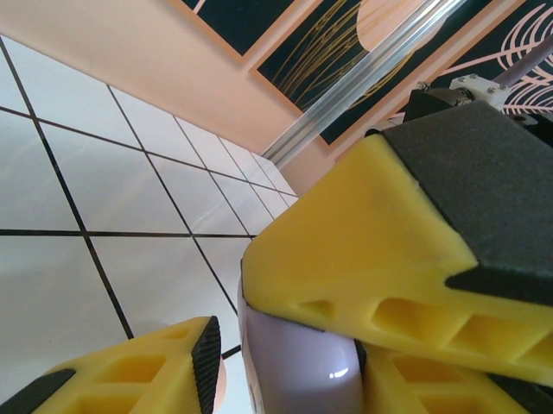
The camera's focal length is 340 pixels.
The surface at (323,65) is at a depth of 0.619 m.
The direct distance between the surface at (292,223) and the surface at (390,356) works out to 0.036 m.
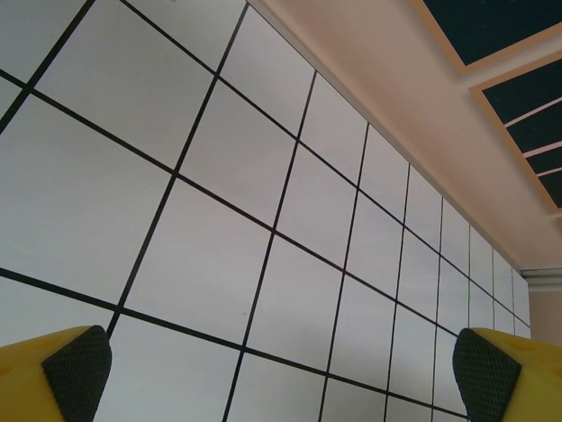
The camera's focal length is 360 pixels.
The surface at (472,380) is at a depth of 0.086 m.
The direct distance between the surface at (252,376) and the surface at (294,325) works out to 0.058 m.
